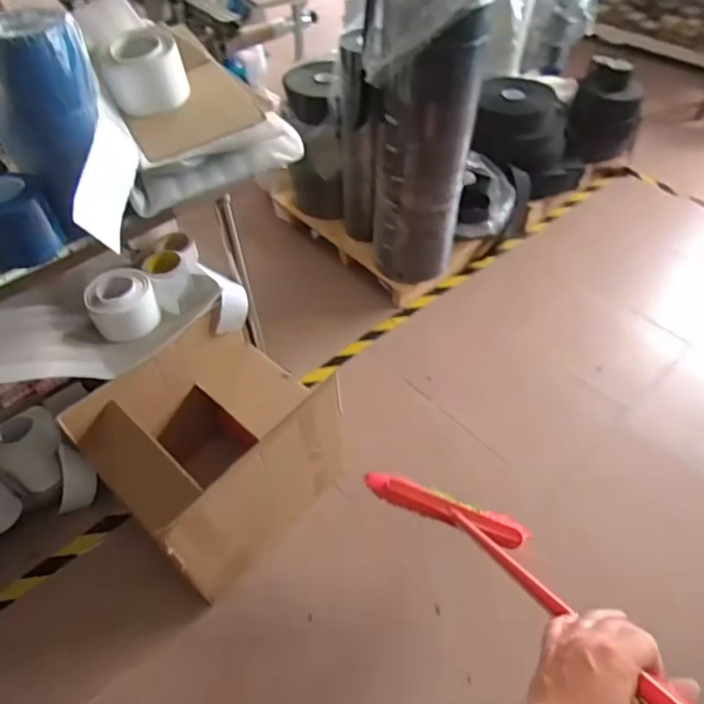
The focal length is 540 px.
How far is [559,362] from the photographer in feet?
5.758

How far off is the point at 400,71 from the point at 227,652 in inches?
59.09

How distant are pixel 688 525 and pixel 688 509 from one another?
0.148 ft

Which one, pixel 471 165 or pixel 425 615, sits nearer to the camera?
pixel 425 615

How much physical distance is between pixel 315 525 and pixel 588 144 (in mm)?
1731

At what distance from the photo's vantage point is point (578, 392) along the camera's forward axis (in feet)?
5.715

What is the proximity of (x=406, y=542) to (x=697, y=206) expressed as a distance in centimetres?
192.5

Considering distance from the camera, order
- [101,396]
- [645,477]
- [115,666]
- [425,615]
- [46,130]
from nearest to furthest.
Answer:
[46,130] < [101,396] < [425,615] < [115,666] < [645,477]

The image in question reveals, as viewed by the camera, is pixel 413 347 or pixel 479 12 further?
pixel 413 347

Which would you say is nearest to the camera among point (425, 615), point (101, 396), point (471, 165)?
point (101, 396)

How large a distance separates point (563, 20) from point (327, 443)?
2.012 metres

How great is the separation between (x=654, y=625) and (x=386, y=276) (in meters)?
1.322

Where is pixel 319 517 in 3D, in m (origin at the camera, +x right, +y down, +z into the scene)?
(-0.084, 0.427, 1.384)

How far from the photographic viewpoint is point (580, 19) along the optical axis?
7.213ft

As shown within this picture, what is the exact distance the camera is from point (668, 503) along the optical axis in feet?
5.387

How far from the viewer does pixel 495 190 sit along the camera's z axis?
5.933 ft

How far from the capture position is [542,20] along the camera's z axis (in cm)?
217.9

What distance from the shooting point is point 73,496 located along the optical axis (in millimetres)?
1328

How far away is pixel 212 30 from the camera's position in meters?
2.511

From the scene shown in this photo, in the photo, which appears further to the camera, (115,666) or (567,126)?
(567,126)

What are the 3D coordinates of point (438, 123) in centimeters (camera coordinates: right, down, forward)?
(23.1, -60.5, 142.7)

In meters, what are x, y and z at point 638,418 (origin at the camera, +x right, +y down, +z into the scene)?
(0.901, 0.209, 1.688)

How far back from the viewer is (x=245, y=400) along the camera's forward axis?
1327 mm
